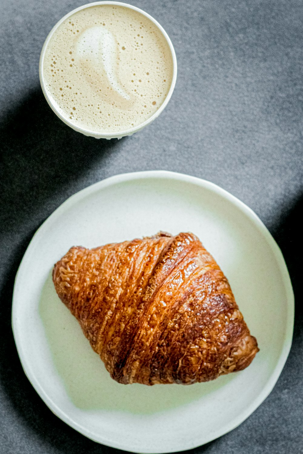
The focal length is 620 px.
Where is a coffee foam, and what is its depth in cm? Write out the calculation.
Location: (108, 69)
Edges: (46, 89), (168, 48)
Size in pixels = √((168 − 46)² + (89 − 48)²) = 129 px
Real size ≈ 7.9 cm
Depth = focal length × real size / size in pixels = 620 × 7.9 / 129 = 38.0 cm
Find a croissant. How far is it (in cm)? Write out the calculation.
Location: (156, 310)
Edges: (58, 263), (254, 355)
Size in pixels = √((254 − 58)² + (355 − 263)²) = 217 px
Real size ≈ 13.4 cm
Depth = focal length × real size / size in pixels = 620 × 13.4 / 217 = 38.3 cm
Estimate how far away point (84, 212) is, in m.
0.418
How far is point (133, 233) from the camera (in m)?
0.423
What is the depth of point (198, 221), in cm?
42.4
